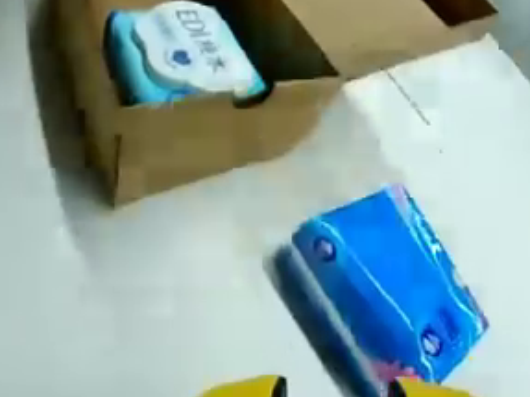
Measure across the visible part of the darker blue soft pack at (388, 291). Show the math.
Actual size ≈ 11.3 cm
Edge pixels: (308, 342), (447, 255)
Size in the image = √((447 − 308)² + (342 − 255)²) = 164 px
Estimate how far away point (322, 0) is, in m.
0.284
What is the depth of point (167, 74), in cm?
22.2
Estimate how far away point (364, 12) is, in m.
0.291
